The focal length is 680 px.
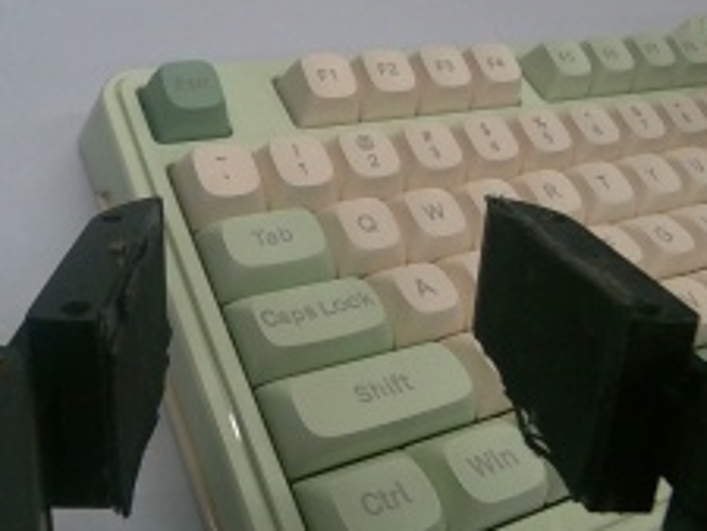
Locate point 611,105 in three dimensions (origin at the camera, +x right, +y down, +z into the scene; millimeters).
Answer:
(75, -48, 213)

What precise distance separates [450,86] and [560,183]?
0.039m

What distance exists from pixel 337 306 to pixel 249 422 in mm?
30

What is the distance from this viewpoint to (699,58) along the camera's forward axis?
9.63 inches

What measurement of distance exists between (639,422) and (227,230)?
0.284 ft

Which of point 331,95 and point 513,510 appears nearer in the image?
point 513,510

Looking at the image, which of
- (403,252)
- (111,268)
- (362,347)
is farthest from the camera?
(403,252)

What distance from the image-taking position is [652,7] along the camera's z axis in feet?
1.195

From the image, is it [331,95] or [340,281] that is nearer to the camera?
[340,281]

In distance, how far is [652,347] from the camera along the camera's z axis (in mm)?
76

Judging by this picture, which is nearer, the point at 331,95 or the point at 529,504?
the point at 529,504

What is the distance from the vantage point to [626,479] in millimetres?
81

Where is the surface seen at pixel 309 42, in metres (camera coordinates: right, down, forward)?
(-0.017, -0.085, 0.257)

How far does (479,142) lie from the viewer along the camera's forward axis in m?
0.182

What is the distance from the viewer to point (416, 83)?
189 millimetres

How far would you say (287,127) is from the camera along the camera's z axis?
174mm

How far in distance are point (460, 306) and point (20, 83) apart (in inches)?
5.86

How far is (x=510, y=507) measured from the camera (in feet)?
0.416

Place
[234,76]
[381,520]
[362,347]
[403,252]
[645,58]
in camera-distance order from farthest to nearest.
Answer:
[645,58] > [234,76] > [403,252] > [362,347] > [381,520]

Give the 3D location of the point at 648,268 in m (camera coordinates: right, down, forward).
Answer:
(0.071, 0.001, 0.179)

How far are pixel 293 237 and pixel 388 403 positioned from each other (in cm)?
4.0

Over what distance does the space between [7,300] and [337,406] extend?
8.4 centimetres

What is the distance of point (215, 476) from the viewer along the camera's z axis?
126 mm
